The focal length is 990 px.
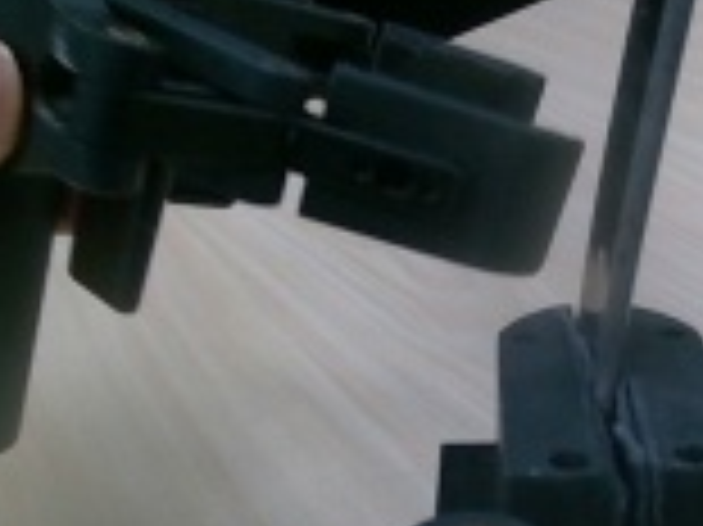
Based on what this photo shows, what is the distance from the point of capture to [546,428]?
0.08 m

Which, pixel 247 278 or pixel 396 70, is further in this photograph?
pixel 247 278

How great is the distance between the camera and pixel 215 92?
0.479ft

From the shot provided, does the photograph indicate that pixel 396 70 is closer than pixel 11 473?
Yes

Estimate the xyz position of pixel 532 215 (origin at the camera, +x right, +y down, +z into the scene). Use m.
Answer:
(0.028, -0.007, 0.149)

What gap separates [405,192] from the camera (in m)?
0.15

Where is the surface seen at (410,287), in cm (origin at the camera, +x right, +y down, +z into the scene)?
(2.3, 0.9, 36.4)

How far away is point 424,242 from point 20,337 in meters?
0.10

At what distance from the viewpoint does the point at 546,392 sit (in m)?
0.09

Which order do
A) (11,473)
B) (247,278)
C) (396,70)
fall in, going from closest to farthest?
(396,70), (11,473), (247,278)

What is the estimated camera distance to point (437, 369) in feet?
1.05

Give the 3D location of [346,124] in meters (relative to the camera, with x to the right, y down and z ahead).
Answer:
(0.000, -0.020, 0.149)

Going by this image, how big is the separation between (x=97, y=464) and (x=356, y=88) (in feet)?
0.70

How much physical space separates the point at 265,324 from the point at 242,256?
5.5 cm

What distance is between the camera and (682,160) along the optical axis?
1.282ft

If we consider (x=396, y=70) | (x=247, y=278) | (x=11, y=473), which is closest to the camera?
(x=396, y=70)

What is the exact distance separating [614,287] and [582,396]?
0.040 ft

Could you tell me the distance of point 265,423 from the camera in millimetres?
319

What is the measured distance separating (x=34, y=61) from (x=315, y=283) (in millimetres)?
234

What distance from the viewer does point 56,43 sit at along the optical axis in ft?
0.49

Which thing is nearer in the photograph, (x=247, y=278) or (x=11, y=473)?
(x=11, y=473)

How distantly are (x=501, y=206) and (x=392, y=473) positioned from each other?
0.504ft

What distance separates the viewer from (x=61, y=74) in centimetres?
15.2
